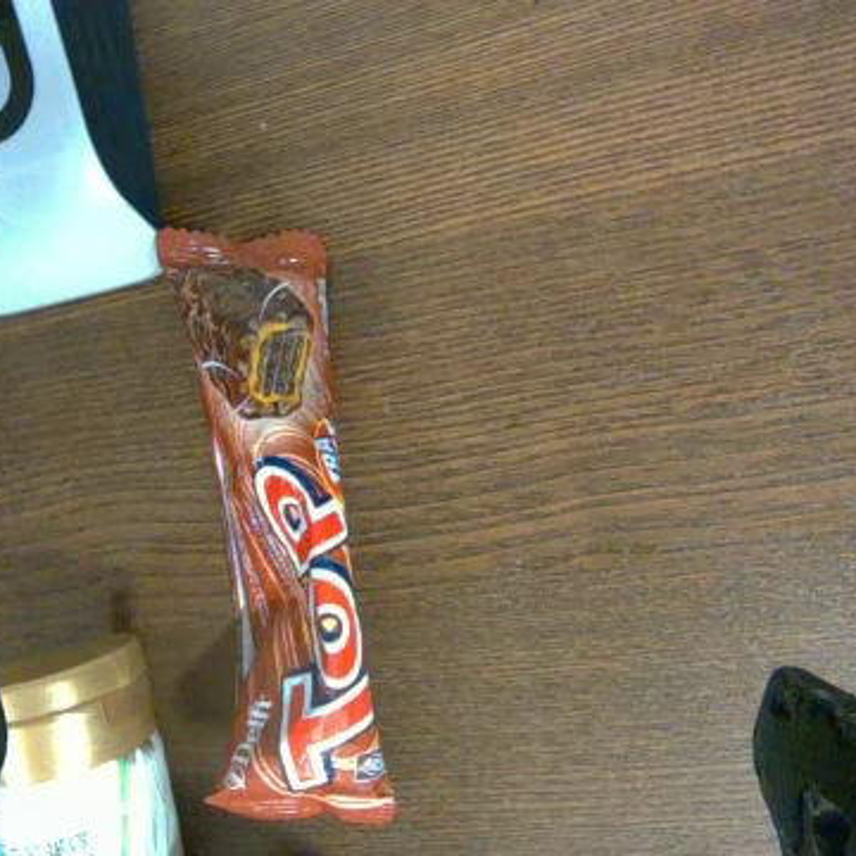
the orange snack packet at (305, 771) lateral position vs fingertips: left: 0.019 m
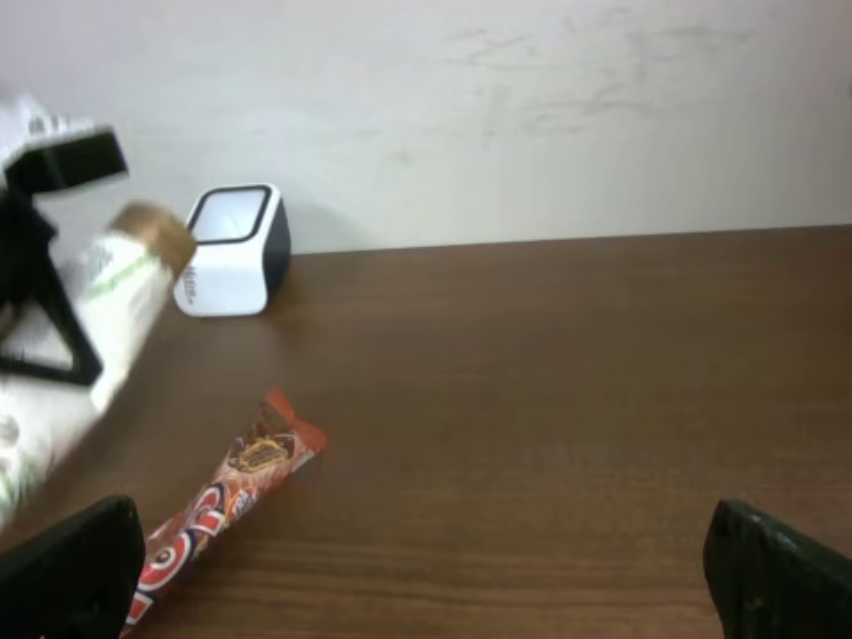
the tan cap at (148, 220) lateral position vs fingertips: left: 0.153 m
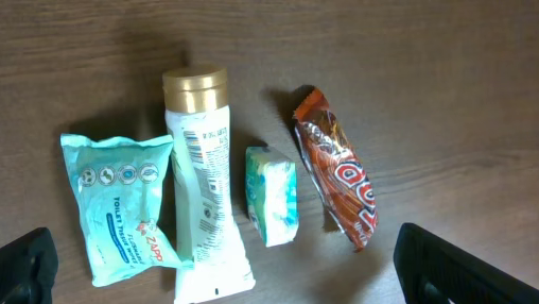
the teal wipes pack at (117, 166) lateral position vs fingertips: left: 0.081 m
